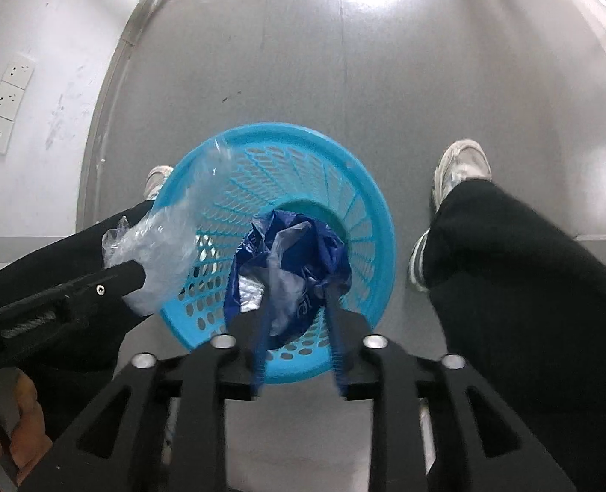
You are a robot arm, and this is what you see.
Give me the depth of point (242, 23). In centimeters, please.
around 49.0 cm
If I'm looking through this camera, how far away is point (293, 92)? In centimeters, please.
around 47.3 cm
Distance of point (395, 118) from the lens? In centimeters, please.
around 43.8 cm
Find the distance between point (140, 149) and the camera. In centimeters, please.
around 54.8 cm
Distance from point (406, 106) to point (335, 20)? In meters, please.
around 0.289 m
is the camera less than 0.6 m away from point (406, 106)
yes
